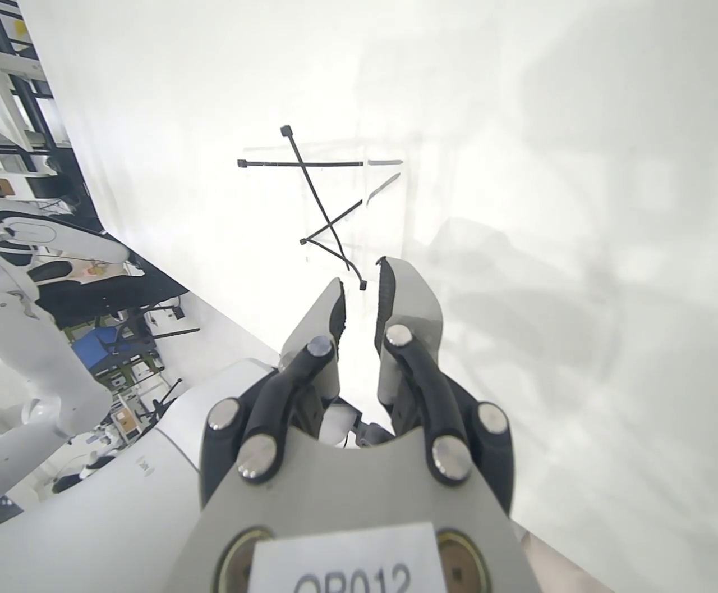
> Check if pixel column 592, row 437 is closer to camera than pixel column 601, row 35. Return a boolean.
false
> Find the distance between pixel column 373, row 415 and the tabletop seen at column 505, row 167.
21.9 centimeters
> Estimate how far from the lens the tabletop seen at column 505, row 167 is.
11.7 centimeters
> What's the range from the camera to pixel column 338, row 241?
17.8 centimeters
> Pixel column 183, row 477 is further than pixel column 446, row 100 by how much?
25.9 centimeters
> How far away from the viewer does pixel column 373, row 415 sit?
23.5 centimeters
